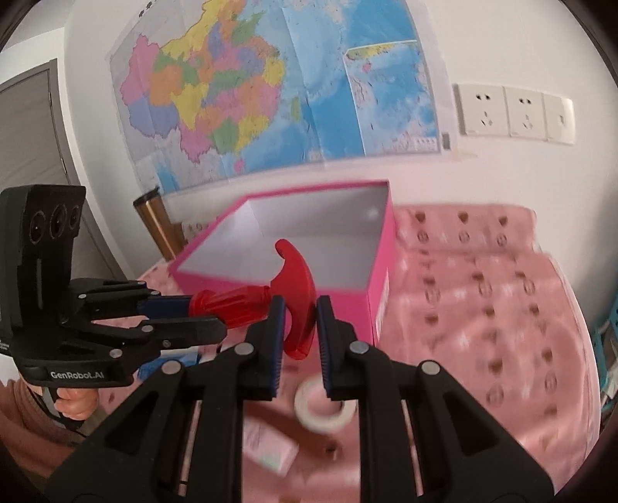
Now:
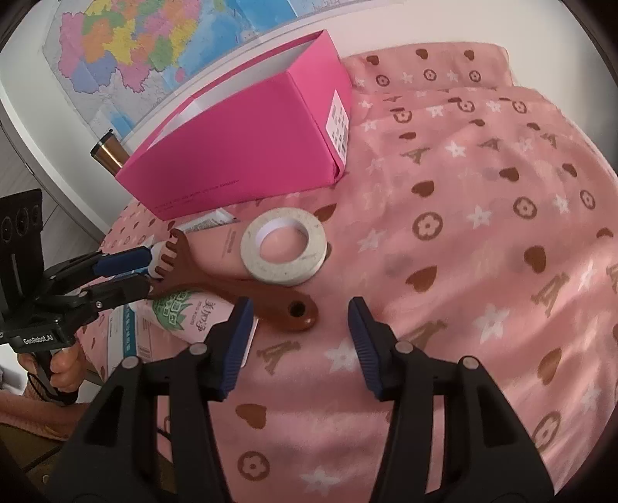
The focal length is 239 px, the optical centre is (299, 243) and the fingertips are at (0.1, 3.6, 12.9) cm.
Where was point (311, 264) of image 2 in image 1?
[343, 422]
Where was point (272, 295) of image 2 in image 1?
[313, 438]
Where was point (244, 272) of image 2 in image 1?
[293, 416]
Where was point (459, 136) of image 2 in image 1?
[470, 327]
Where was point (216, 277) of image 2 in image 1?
[271, 414]
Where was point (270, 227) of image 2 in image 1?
[318, 389]
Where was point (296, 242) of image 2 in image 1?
[334, 402]
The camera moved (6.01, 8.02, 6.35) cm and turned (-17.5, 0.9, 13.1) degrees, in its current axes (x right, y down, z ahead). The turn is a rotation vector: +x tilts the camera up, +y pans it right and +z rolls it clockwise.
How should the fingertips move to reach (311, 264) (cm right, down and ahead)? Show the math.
In image 1: (343, 422)
Lens distortion: too large to triangulate
Depth ≈ 14.7 cm
Right of the camera = (x - centre x) · depth / focal length = (311 - 299) · 14.7 / 239 = 0.7 cm
Down from the camera = (y - centre y) · depth / focal length = (264 - 243) · 14.7 / 239 = 1.3 cm
Offset = (right, down, depth) - fingertips = (0.7, 1.3, 14.7) - (0.1, 3.6, 12.9) = (0.6, -2.3, 1.8) cm
Between the fingers? no
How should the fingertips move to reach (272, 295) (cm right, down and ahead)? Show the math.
In image 1: (313, 438)
Lens distortion: too large to triangulate
Depth ≈ 13.8 cm
Right of the camera = (x - centre x) · depth / focal length = (272 - 299) · 13.8 / 239 = -1.6 cm
Down from the camera = (y - centre y) · depth / focal length = (295 - 243) · 13.8 / 239 = 3.0 cm
Offset = (right, down, depth) - fingertips = (-1.6, 3.0, 13.8) - (0.1, 3.6, 12.9) = (-1.7, -0.6, 0.9) cm
Between the fingers? maybe
